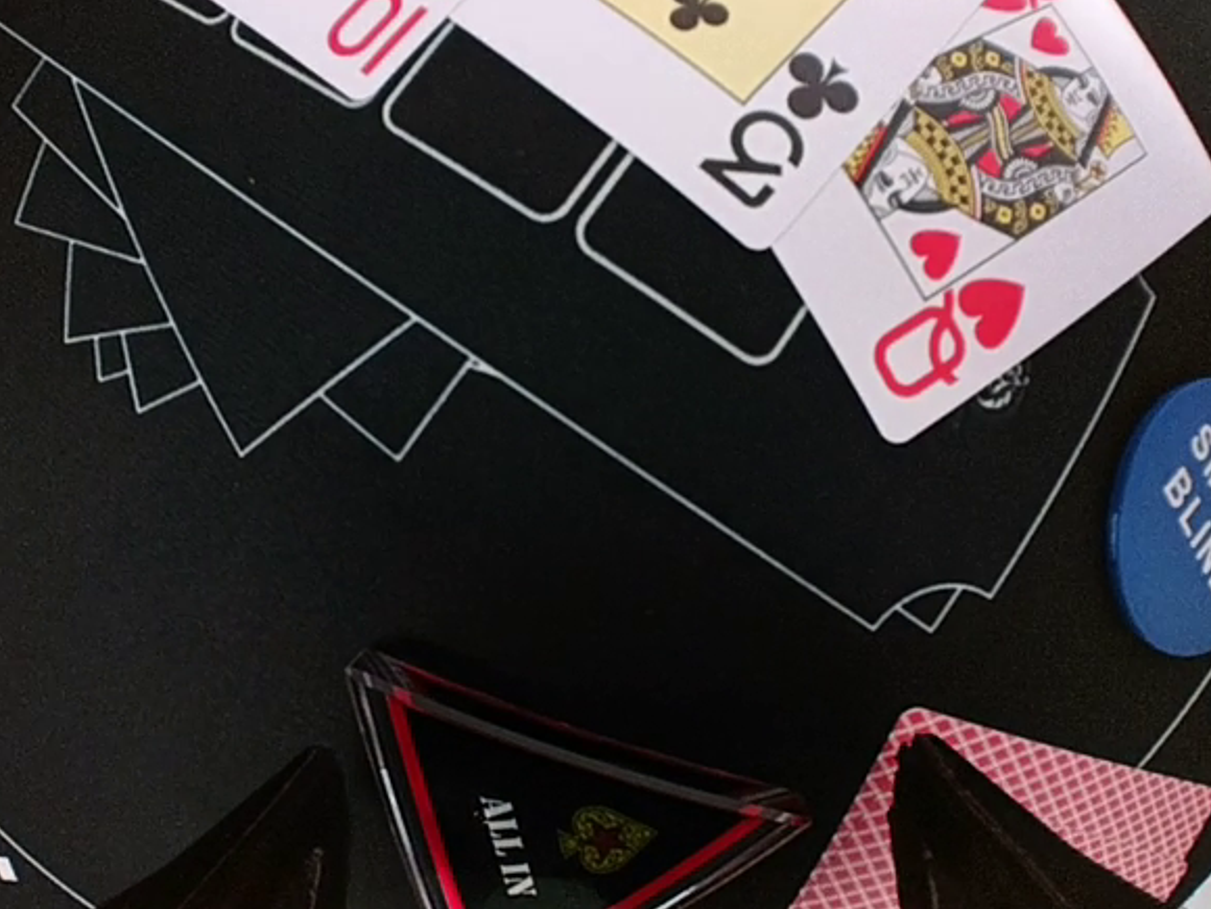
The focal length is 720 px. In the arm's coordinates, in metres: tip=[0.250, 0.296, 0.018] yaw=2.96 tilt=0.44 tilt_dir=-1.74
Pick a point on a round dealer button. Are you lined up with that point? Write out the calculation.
Round dealer button: pixel (1201, 515)
Going straight down, the gripper lands at: (623, 788)
Error right in the image ≈ 0.099 m
Error up in the image ≈ 0.036 m
Image right, in the arm's axes = (cos(yaw), sin(yaw)) = (cos(2.96), sin(2.96)) = (-0.984, 0.181)
Image up, in the arm's axes = (-sin(yaw), cos(yaw)) = (-0.181, -0.984)
Move = error right · image right + error up · image up = 0.099 · (-0.984, 0.181) + 0.036 · (-0.181, -0.984) = (-0.104, -0.018) m
Target = tip + move = (0.250, 0.296) + (-0.104, -0.018) = (0.146, 0.278) m
Distance to move = √((-0.104)² + (-0.018)²) = 0.106 m
Lined up (within 0.02 m)? 0.106 ≥ 0.02, so no
